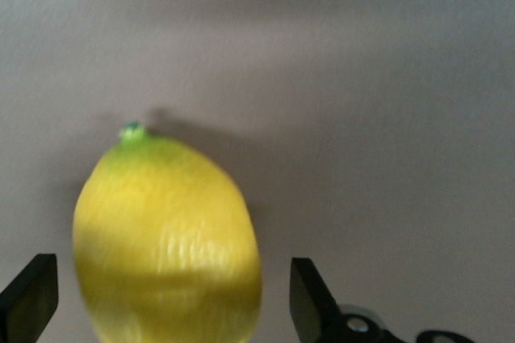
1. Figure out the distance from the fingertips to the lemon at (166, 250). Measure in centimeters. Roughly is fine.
5
